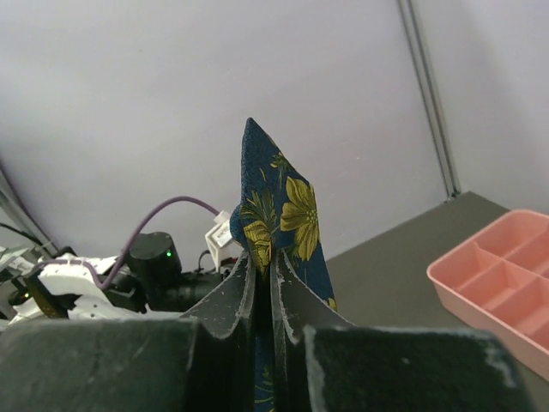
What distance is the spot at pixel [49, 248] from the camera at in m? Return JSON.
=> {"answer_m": 0.822}
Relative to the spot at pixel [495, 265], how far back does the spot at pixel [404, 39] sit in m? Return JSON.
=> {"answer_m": 0.210}
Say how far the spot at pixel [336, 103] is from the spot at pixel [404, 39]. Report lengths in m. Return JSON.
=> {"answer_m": 0.209}
